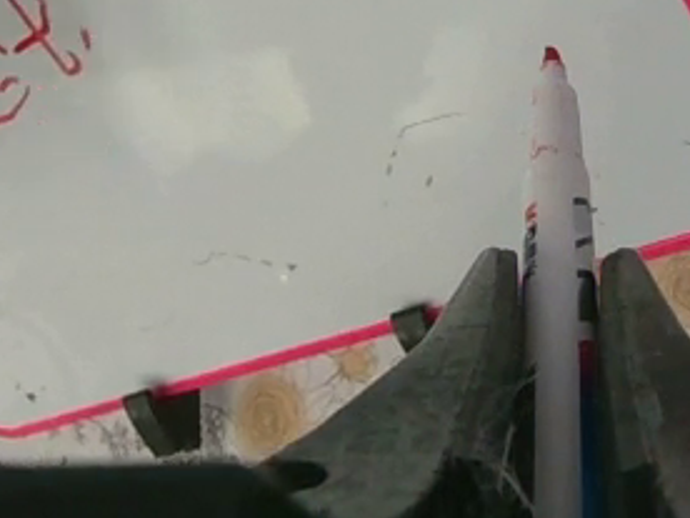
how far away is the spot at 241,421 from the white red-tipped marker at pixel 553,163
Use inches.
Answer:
approx. 14.1 inches
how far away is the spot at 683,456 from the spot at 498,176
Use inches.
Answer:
approx. 10.7 inches
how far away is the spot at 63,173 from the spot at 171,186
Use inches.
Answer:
approx. 1.7 inches
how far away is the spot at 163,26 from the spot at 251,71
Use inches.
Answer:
approx. 1.2 inches
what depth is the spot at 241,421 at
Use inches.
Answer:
approx. 19.8 inches
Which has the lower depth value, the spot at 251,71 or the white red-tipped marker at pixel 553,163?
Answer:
the white red-tipped marker at pixel 553,163
